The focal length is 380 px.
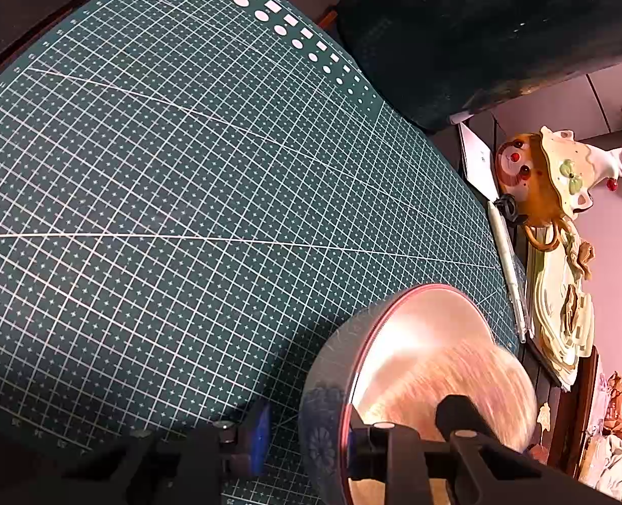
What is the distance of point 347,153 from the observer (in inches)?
8.82

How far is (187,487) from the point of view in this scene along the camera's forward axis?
63 mm

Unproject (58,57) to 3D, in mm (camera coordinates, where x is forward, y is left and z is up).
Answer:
(126, 111, 96)

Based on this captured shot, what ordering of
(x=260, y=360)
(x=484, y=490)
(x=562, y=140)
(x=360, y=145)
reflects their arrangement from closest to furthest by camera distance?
(x=484, y=490)
(x=260, y=360)
(x=360, y=145)
(x=562, y=140)

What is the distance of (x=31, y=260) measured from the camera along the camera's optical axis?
109 millimetres

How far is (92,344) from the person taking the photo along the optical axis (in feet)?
0.385

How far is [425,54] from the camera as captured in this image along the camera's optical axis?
0.230m

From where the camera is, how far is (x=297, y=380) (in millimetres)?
167

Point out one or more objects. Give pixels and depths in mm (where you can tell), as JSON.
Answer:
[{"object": "bowl", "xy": [411, 340]}, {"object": "sponge", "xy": [471, 370]}, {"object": "green cutting mat", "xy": [153, 203], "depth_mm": 144}]

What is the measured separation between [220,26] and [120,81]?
0.247 feet

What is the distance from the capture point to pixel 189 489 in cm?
6.2

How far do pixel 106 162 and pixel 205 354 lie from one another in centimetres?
9.0

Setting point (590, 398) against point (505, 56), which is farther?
point (590, 398)

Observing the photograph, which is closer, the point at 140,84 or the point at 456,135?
the point at 140,84

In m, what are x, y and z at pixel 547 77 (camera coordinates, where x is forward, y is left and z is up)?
(0.218, -0.172, 0.139)

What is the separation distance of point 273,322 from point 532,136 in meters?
0.345

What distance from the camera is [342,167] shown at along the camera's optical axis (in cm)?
21.8
